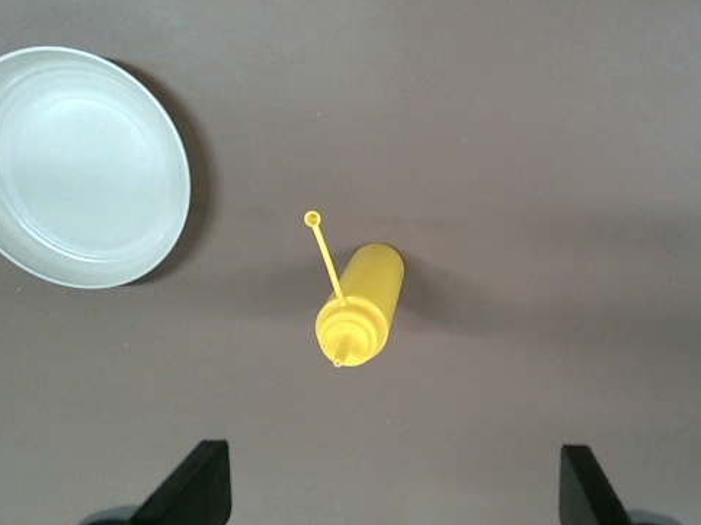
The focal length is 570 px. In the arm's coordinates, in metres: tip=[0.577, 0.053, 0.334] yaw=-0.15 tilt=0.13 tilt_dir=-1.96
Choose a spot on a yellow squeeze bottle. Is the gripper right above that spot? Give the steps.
Yellow squeeze bottle: pixel (354, 322)
Where the gripper would land: (432, 228)
Gap right in the image ≈ -0.045 m
Gap up in the image ≈ -0.029 m
Image right, in the arm's axes = (cos(yaw), sin(yaw)) = (cos(-0.15), sin(-0.15)) = (0.989, -0.149)
Image up, in the arm's axes = (-sin(yaw), cos(yaw)) = (0.149, 0.989)
Move = gap right × image right + gap up × image up = -0.045 × (0.989, -0.149) + (-0.029) × (0.149, 0.989) = (-0.049, -0.022) m
New position = tip + move = (0.577, 0.053) + (-0.049, -0.022) = (0.528, 0.031) m
Distance to move = √((-0.049)² + (-0.022)²) = 0.054 m
Lined up (within 0.02 m)? 0.054 ≥ 0.02, so no
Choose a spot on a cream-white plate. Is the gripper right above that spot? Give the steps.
Cream-white plate: pixel (79, 178)
Where the gripper would land: (432, 228)
Gap right in the image ≈ -0.302 m
Gap up in the image ≈ 0.049 m
Image right, in the arm's axes = (cos(yaw), sin(yaw)) = (cos(-0.15), sin(-0.15)) = (0.989, -0.149)
Image up, in the arm's axes = (-sin(yaw), cos(yaw)) = (0.149, 0.989)
Move = gap right × image right + gap up × image up = -0.302 × (0.989, -0.149) + 0.049 × (0.149, 0.989) = (-0.291, 0.093) m
New position = tip + move = (0.577, 0.053) + (-0.291, 0.093) = (0.286, 0.146) m
Distance to move = √((-0.291)² + 0.093²) = 0.305 m
Lined up (within 0.02 m)? 0.305 ≥ 0.02, so no
